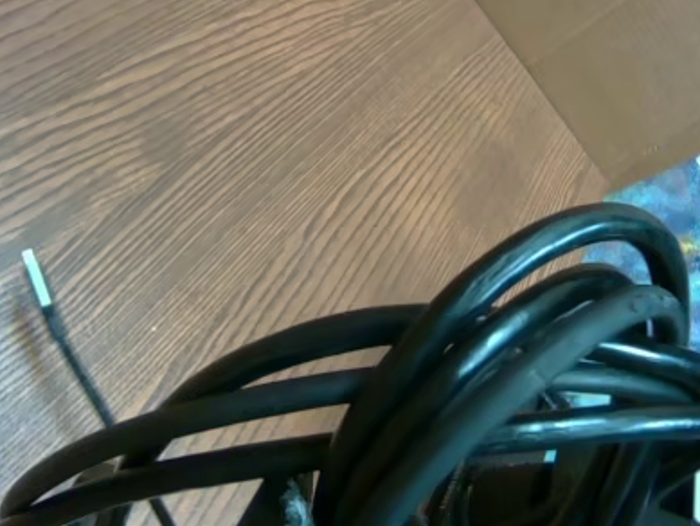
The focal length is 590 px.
- With pixel 423,447 as zero, what's the depth of pixel 117,163 (mm)?
- about 288 millimetres
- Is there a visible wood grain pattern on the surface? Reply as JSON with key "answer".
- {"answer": "yes"}
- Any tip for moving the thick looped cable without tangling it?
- Keep the loops bundled together
- From this vantage point, how far off is the silver plug at 35,276 (mm)?
- about 312 millimetres
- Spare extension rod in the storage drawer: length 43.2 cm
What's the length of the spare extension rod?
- 43.2 cm
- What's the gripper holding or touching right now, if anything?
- Can't tell, no clear gripper contact visible
- Estimate the true distance between the silver plug at 35,276 and pixel 679,101. Answer in mm.
- about 720 millimetres
- I'd like the distance from the camera to pixel 679,101. Answer in mm.
- about 706 millimetres
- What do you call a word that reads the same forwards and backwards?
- A palindrome
